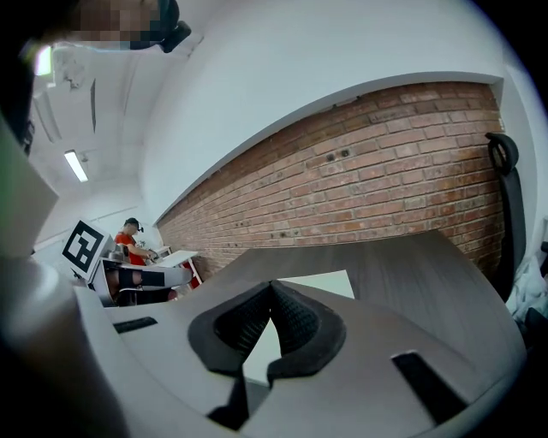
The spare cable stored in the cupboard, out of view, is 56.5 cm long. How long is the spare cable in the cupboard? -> The spare cable is 56.5 cm long.
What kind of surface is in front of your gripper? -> It is a dark grey tabletop beside a wall.
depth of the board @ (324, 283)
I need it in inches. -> 14.3 inches
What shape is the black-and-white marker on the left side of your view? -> Square
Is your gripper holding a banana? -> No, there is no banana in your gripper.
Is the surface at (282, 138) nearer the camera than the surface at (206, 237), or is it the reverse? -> the surface at (282, 138)
